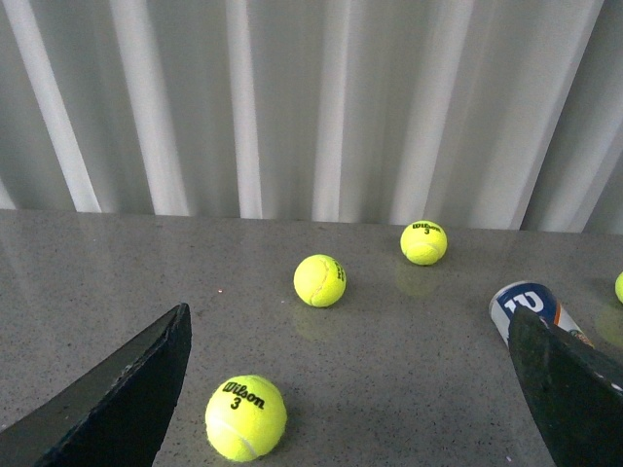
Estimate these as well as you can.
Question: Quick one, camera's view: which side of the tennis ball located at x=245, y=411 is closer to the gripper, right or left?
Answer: right

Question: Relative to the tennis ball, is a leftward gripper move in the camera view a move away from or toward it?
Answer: toward

